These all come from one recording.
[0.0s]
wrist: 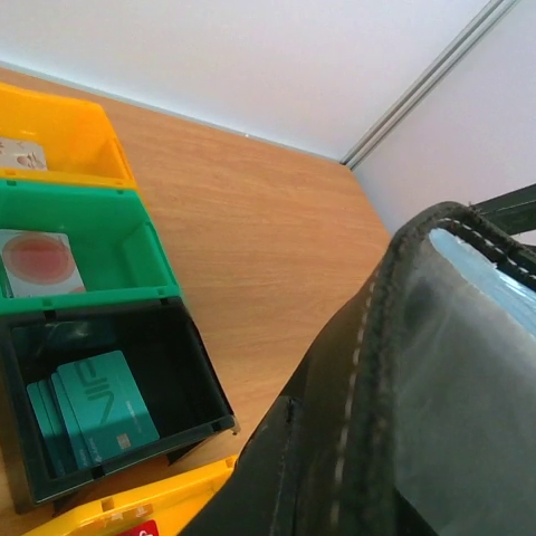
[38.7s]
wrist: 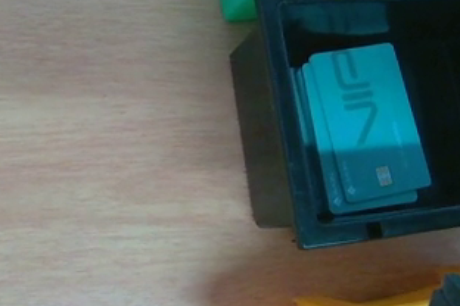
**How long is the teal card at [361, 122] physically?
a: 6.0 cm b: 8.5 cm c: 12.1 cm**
b

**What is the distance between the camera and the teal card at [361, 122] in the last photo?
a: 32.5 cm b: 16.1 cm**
a

